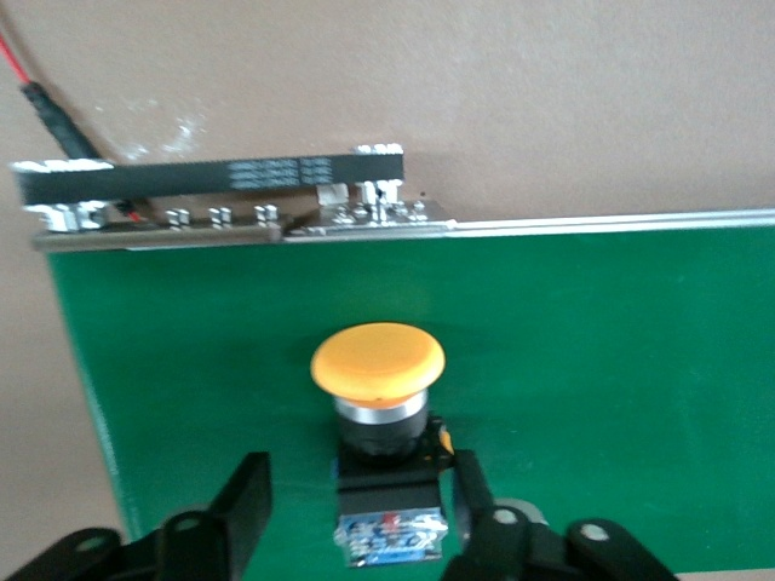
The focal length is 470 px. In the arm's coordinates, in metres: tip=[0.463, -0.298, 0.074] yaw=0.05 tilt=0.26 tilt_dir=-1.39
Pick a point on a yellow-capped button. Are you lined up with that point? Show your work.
Yellow-capped button: pixel (378, 364)
Spot straight below the gripper: (361, 473)
Offset right in the image ≈ 0.007 m
Offset up in the image ≈ 0.046 m
Image right, in the arm's axes = (cos(yaw), sin(yaw)) = (cos(0.05), sin(0.05)) = (0.999, 0.050)
Image up, in the arm's axes = (-sin(yaw), cos(yaw)) = (-0.050, 0.999)
Move = offset right × image right + offset up × image up = 0.007 × (0.999, 0.050) + 0.046 × (-0.050, 0.999) = (0.005, 0.046) m
New position = tip + move = (0.463, -0.298) + (0.005, 0.046) = (0.468, -0.252) m
Length of the move = √(0.005² + 0.046²) = 0.046 m
Lined up (within 0.02 m)? 0.046 ≥ 0.02, so no
